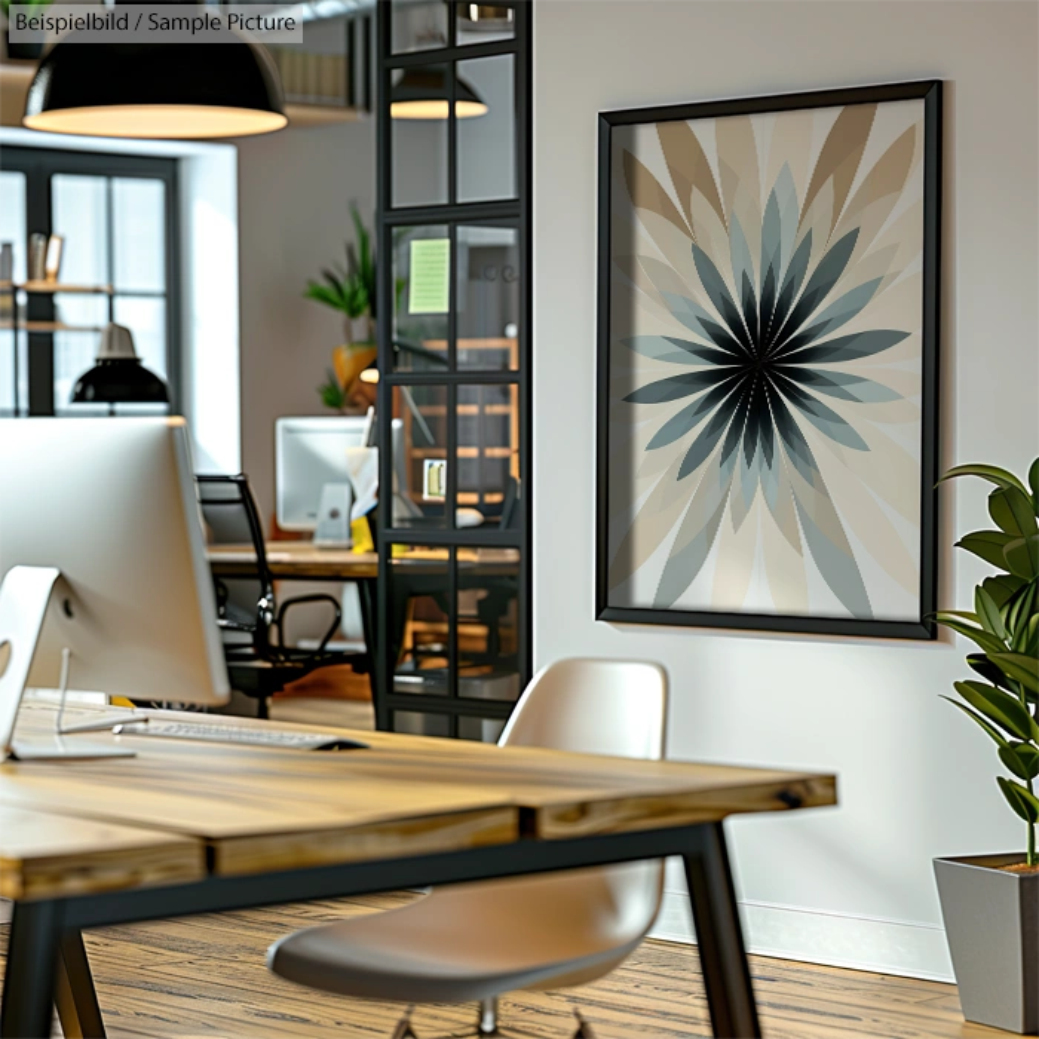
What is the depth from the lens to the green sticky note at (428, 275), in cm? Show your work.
Edge pixels: (429, 238), (428, 314)
Physical size parallel to the image plane ≈ 20.5 cm
Size in the image = √((429 - 428)² + (314 - 238)²) = 76 px
Focal length ≈ 1830 px
Distance from the camera = focal length × physical size / size in the image = 1830 × 20.5 / 76 = 493.6 cm
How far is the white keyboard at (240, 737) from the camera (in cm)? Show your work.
Edge pixels: (116, 725), (367, 745)
Physical size parallel to the image plane ≈ 37.3 cm
Size in the image = √((367 - 116)² + (745 - 725)²) = 252 px
Distance from the camera = focal length × physical size / size in the image = 1830 × 37.3 / 252 = 270.9 cm
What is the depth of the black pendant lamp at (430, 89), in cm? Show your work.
Edge pixels: (390, 104), (486, 104)
Physical size parallel to the image plane ≈ 26.0 cm
Size in the image = 486 - 390 = 96 px
Distance from the camera = focal length × physical size / size in the image = 1830 × 26.0 / 96 = 495.6 cm
